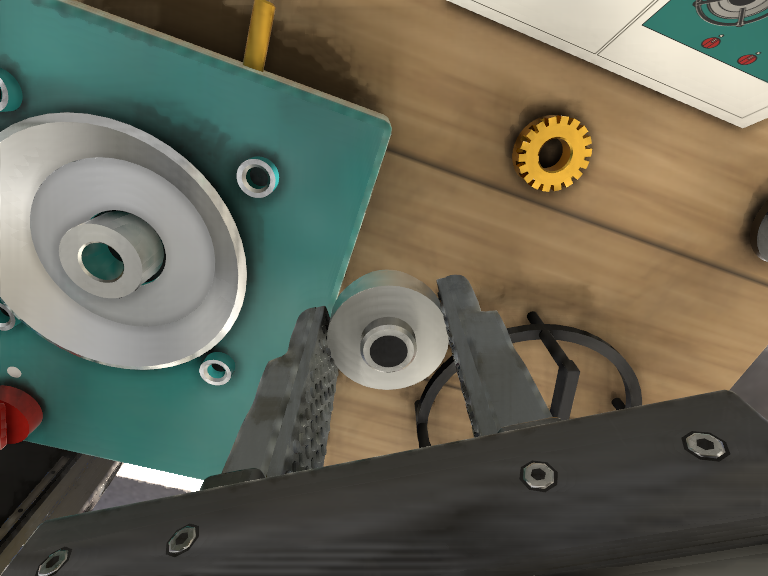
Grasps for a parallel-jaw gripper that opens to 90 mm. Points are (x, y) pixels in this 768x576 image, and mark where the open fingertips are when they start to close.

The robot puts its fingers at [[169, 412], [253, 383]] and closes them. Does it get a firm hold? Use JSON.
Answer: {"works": false, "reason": "misses"}

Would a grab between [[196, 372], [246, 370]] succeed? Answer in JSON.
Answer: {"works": true}

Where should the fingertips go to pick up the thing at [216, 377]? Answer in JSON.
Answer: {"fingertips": [[177, 382], [266, 353]]}

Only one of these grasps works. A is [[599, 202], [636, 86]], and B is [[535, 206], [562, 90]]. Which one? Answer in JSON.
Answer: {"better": "B", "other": "misses"}

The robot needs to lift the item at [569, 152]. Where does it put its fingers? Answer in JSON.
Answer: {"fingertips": [[524, 201], [573, 98]]}

